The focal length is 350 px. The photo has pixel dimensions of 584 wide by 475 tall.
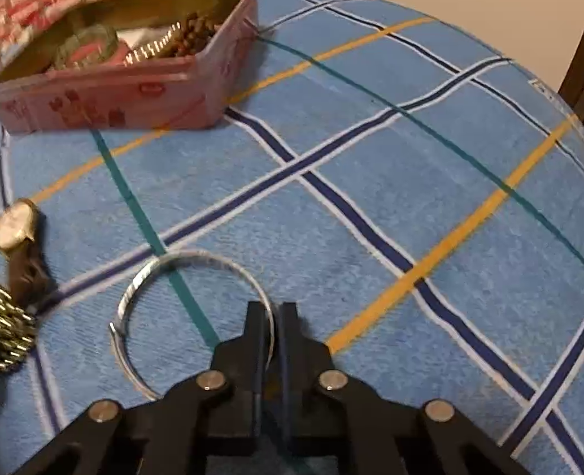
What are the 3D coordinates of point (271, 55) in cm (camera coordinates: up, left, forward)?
(13.7, 1.3, 23.4)

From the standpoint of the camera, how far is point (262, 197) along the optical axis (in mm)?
160

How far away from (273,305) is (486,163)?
135mm

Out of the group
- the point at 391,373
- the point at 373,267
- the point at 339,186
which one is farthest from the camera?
the point at 339,186

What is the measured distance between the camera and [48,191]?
166 mm

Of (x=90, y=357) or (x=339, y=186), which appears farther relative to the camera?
(x=339, y=186)

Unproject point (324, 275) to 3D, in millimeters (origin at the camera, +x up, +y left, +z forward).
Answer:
(-15, -13, 136)

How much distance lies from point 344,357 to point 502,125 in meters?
0.173

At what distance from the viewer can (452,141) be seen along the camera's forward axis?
174mm

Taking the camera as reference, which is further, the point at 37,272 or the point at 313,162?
the point at 313,162

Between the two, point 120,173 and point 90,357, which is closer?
point 90,357

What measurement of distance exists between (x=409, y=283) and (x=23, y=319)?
16.9 cm

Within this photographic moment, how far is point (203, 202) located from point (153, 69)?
7.9 cm

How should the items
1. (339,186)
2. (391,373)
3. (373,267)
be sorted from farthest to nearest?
1. (339,186)
2. (373,267)
3. (391,373)

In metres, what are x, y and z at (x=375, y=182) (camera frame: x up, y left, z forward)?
(0.026, -0.040, 0.161)

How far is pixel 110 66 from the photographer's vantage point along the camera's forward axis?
0.158m

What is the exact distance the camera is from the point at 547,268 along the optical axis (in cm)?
12.9

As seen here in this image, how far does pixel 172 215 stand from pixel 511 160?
0.609ft

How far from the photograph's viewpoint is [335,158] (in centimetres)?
17.1

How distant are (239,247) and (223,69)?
0.366ft

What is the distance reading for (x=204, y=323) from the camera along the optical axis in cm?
12.7

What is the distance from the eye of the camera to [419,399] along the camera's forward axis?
10.7 cm

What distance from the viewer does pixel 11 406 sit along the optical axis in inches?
3.90
